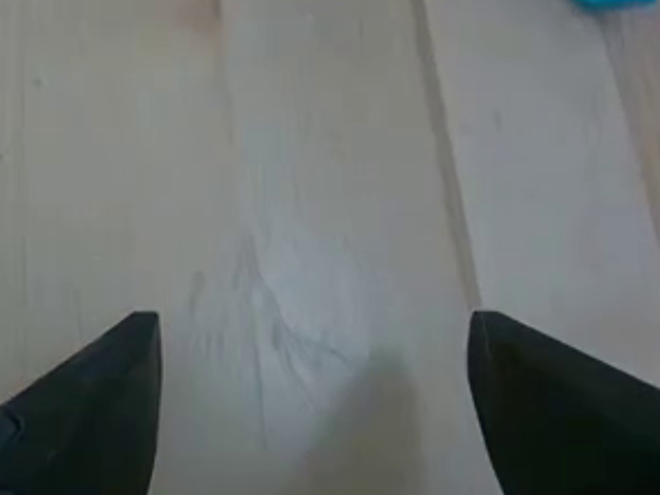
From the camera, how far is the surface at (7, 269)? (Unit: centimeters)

10.7 centimeters

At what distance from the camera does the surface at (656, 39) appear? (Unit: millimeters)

173 millimeters

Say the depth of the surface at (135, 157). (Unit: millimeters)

120 millimeters

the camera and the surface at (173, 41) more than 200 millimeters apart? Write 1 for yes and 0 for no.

0

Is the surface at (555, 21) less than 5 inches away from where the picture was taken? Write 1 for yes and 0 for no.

0

